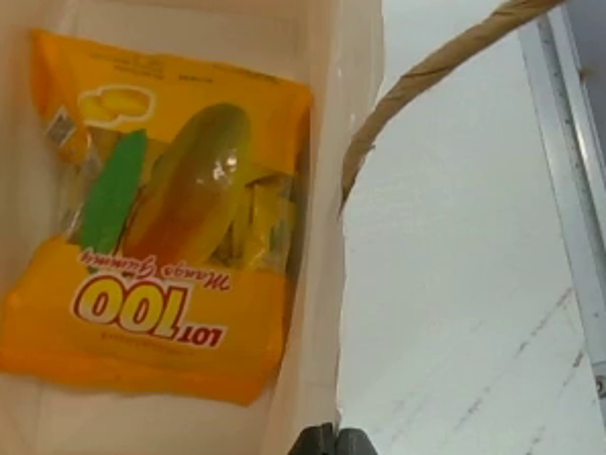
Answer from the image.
### Is the orange-yellow packet at (156, 292) small enough across to fit a 0.06 m opening?
no

### Need the orange-yellow packet at (156, 292)'s length.
0.152 m

